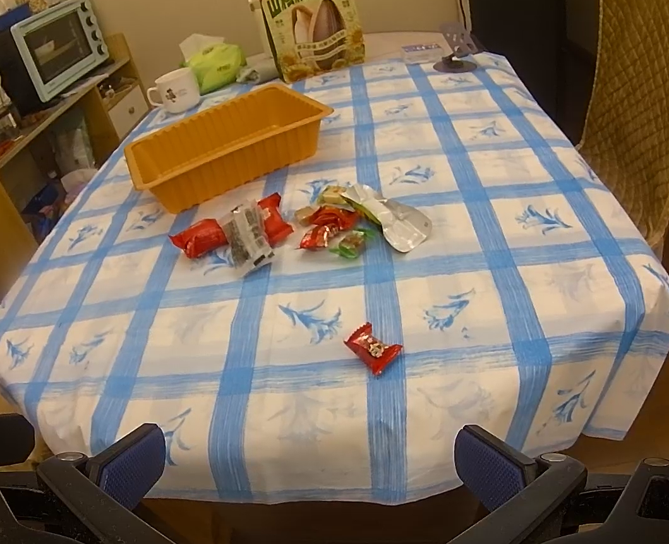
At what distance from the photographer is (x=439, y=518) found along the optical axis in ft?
2.968

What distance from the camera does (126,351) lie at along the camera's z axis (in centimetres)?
42.1

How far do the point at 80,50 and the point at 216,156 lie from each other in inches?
51.83

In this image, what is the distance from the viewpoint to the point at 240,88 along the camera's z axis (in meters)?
0.988

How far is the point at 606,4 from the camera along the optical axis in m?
0.870

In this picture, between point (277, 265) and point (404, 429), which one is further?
point (277, 265)

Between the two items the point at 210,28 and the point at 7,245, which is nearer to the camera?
the point at 7,245

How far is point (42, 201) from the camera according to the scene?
1301 mm

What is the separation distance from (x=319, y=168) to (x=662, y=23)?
81.9cm

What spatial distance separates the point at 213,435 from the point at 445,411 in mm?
175

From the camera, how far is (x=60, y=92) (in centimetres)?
131.8

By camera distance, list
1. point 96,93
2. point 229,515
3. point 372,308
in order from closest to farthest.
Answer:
point 372,308, point 229,515, point 96,93

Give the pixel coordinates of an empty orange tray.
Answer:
(227, 148)

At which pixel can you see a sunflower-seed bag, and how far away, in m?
[312,25], 0.871 m

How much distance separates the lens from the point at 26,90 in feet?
3.891

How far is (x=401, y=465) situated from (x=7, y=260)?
1.252 m

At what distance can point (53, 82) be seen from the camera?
4.111 ft

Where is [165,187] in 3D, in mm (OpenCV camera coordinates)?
(-208, -108, 558)

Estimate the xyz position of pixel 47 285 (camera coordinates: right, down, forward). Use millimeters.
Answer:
(-379, 10, 546)

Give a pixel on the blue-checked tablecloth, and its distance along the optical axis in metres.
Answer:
(312, 284), 0.446 metres
